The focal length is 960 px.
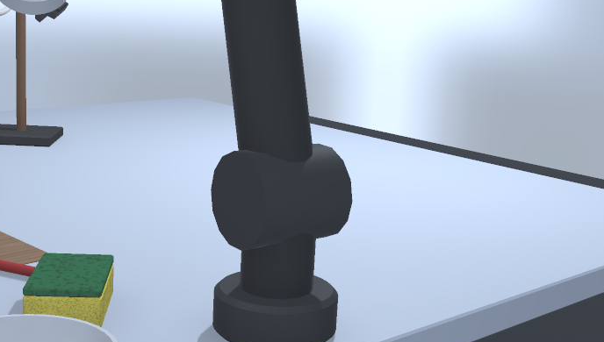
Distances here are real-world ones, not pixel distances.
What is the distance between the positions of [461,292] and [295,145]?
0.25 meters

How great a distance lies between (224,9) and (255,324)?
9.13 inches

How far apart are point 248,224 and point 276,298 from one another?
0.06 metres

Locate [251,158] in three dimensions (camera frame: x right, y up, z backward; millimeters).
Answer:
(-36, 9, -678)

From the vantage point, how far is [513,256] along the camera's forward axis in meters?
0.97

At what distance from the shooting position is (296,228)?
689 mm

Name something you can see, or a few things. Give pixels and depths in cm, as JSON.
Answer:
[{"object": "sponge", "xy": [70, 287], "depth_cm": 70.9}]

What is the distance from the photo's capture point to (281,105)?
690mm

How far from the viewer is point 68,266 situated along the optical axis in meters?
0.76

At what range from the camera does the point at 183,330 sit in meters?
0.73

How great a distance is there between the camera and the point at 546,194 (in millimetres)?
1248

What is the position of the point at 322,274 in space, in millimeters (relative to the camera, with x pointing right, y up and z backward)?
(19, -95, -875)

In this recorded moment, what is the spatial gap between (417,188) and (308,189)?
56.8cm

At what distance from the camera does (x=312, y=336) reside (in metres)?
0.70

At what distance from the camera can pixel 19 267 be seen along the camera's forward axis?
2.694 feet
